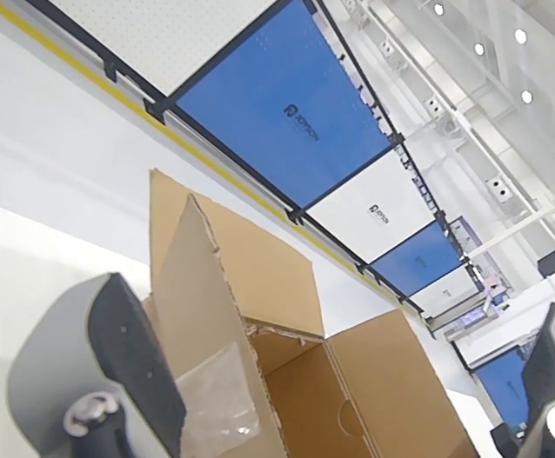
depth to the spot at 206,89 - 8.7 ft
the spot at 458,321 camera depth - 19.6 ft
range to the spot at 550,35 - 18.7 ft
